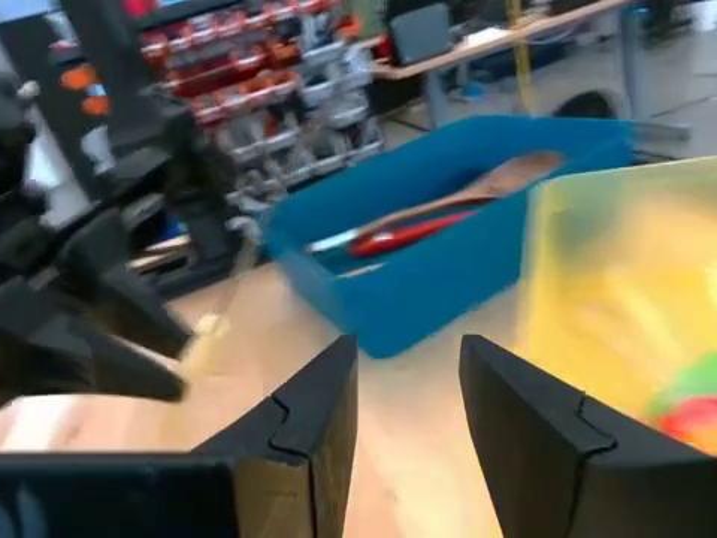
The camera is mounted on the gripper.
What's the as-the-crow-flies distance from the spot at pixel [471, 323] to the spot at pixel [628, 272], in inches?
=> 4.0
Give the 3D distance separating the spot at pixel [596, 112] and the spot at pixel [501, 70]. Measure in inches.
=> 102.6
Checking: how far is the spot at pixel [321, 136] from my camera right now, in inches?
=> 82.0
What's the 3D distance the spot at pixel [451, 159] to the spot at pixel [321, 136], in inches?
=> 66.1
